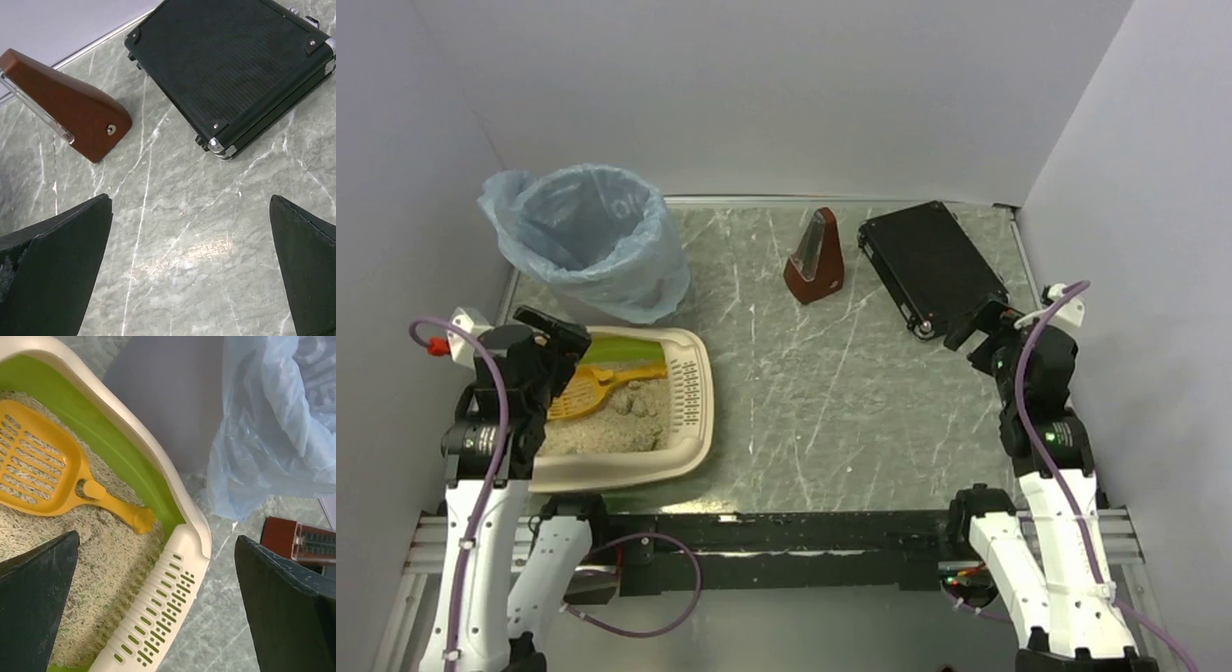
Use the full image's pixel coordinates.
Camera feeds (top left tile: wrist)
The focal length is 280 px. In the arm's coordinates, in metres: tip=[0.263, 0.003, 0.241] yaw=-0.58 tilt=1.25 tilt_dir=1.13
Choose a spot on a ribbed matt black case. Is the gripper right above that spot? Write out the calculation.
Ribbed matt black case: at (230, 63)
Going straight down, the gripper lands at: (271, 238)
Error right in the picture: about -0.024 m
Error up in the picture: about 0.233 m
Picture right, in the arm's axes = (cos(yaw), sin(yaw)) = (cos(-0.58), sin(-0.58)) = (0.836, -0.548)
Picture up, in the arm's axes = (-sin(yaw), cos(yaw)) = (0.548, 0.836)
Move = error right * picture right + error up * picture up = -0.024 * (0.836, -0.548) + 0.233 * (0.548, 0.836) = (0.108, 0.208) m
New position = tip + move = (0.263, 0.003) + (0.108, 0.208) = (0.371, 0.211) m
Distance to move = sqrt(0.108^2 + 0.208^2) = 0.234 m
Lined up (within 0.02 m)? 0.234 >= 0.02, so no
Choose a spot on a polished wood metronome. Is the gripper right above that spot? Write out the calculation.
Polished wood metronome: at (69, 105)
Going straight down, the gripper lands at: (271, 238)
Error right in the picture: about -0.256 m
Error up in the picture: about 0.191 m
Picture right, in the arm's axes = (cos(yaw), sin(yaw)) = (cos(-0.58), sin(-0.58)) = (0.836, -0.548)
Picture up, in the arm's axes = (-sin(yaw), cos(yaw)) = (0.548, 0.836)
Move = error right * picture right + error up * picture up = -0.256 * (0.836, -0.548) + 0.191 * (0.548, 0.836) = (-0.109, 0.300) m
New position = tip + move = (0.263, 0.003) + (-0.109, 0.300) = (0.154, 0.303) m
Distance to move = sqrt((-0.109)^2 + 0.300^2) = 0.319 m
Lined up (within 0.02 m)? 0.319 >= 0.02, so no
